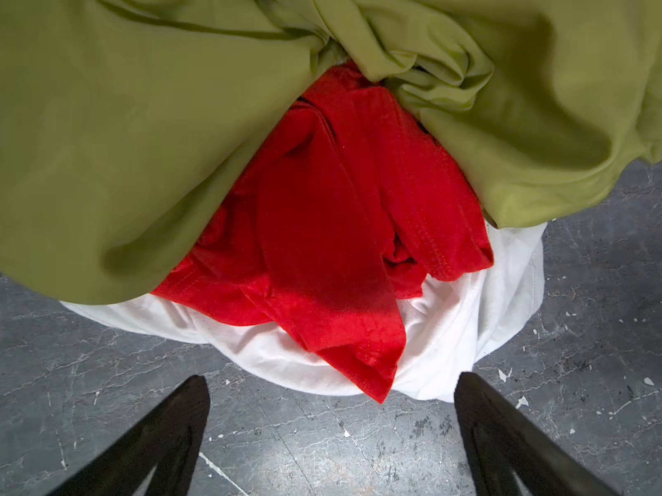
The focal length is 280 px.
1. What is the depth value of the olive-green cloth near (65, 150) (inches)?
4.4 in
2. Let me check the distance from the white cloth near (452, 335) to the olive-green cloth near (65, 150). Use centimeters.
21.1 cm
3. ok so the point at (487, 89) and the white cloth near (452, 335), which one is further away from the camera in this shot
the white cloth near (452, 335)
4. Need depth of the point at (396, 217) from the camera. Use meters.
0.147 m
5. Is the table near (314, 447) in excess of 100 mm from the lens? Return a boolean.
true
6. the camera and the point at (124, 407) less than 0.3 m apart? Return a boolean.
true
